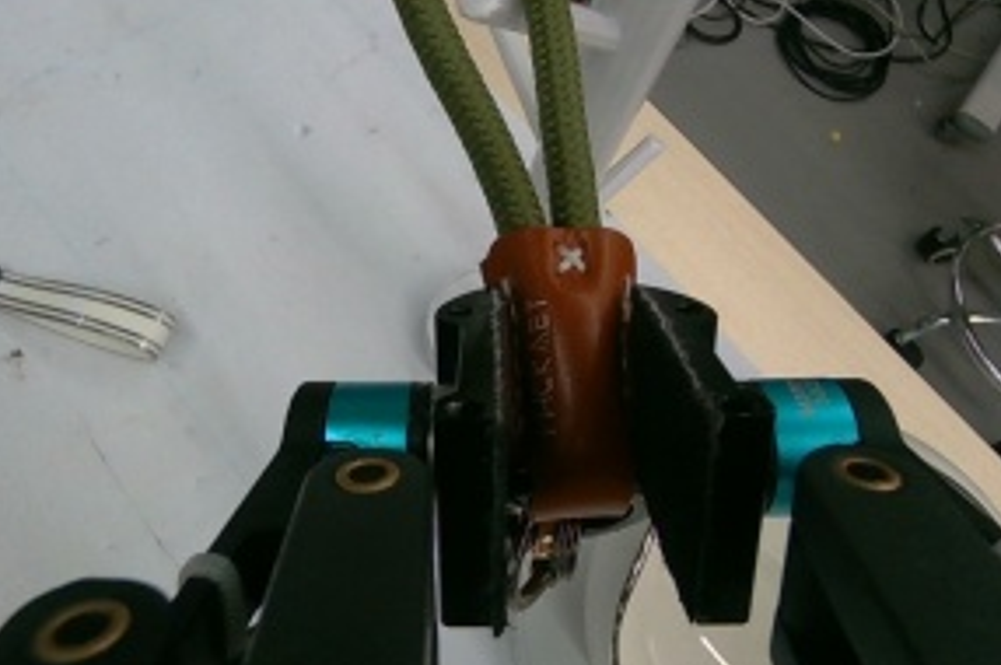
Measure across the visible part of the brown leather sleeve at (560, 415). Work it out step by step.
Physical size ≈ 3.5 cm
Edges: (560, 229), (560, 519)
Size in the image = 519 - 229 = 290 px
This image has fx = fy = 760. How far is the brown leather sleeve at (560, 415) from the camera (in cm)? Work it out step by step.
Depth = focal length × physical size / size in the image = 760 × 3.5 / 290 = 9.2 cm
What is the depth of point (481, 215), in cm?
35.4
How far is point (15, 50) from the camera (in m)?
0.347
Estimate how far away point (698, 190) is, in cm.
40.6
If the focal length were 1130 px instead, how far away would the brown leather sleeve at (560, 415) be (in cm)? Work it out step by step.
Depth = focal length × physical size / size in the image = 1130 × 3.5 / 290 = 13.6 cm
